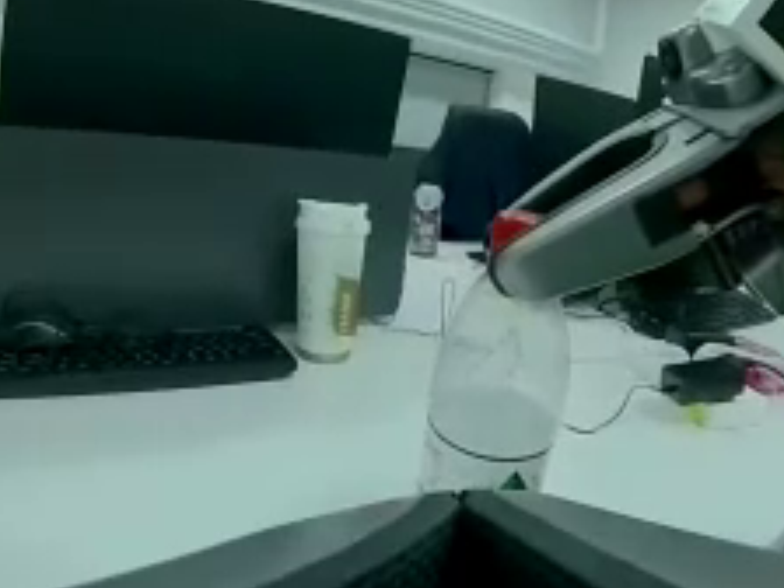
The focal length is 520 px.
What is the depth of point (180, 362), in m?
0.521
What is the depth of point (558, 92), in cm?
110.2
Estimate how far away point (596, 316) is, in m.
0.961
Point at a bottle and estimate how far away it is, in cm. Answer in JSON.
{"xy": [495, 393], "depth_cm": 24.2}
